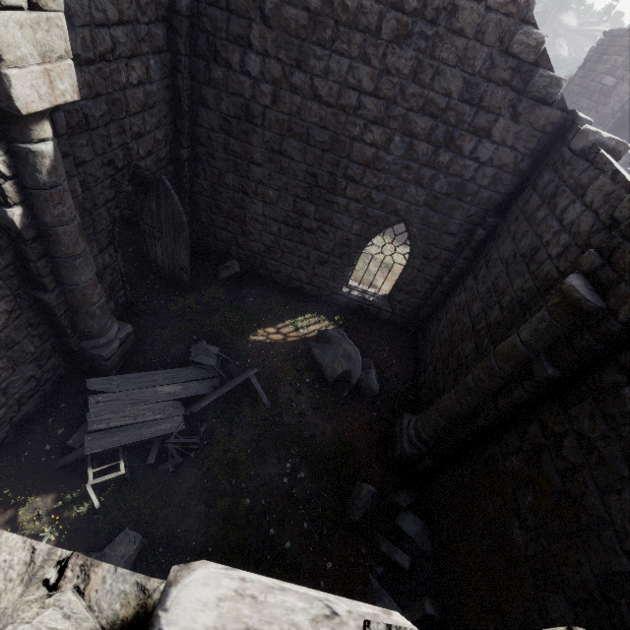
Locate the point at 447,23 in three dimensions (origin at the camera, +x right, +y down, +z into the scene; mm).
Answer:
(2576, -5679, 6129)

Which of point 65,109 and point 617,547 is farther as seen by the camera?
point 65,109

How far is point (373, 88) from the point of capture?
6.98m

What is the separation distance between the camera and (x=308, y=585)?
5918 millimetres

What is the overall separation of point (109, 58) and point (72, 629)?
7.65 meters

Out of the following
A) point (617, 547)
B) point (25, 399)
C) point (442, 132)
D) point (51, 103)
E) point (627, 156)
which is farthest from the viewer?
point (627, 156)

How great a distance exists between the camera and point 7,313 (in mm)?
5242

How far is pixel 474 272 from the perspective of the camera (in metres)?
8.66

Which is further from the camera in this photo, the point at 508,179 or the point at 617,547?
the point at 508,179

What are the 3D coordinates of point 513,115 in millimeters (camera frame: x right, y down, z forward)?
(4341, -4363, 6895)

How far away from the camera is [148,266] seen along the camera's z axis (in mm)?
10117

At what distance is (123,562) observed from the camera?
536cm

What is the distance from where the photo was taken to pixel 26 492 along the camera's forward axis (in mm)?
5770

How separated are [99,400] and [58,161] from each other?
433 cm

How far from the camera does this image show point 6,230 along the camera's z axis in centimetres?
474

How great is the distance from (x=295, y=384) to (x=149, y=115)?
7.28 metres

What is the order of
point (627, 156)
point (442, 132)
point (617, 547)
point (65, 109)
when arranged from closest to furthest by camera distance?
point (617, 547) → point (65, 109) → point (442, 132) → point (627, 156)

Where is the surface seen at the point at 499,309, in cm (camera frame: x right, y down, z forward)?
(410, -12, 700)

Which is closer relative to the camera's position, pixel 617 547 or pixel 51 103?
pixel 617 547

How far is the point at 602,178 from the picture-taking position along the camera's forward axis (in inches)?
212

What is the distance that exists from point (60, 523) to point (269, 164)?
8.96 meters

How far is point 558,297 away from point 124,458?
27.6 feet

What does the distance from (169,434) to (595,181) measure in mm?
9556
